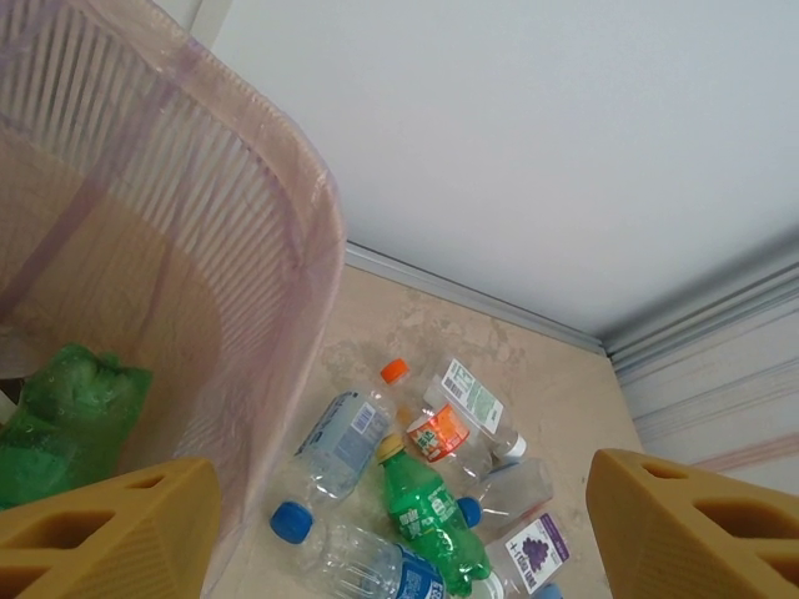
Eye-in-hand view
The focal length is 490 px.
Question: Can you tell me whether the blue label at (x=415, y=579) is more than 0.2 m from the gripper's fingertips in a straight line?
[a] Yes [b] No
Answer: [a] Yes

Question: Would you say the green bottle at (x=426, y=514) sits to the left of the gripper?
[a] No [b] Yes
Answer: [a] No

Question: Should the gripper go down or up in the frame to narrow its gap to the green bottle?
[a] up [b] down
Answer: [b] down

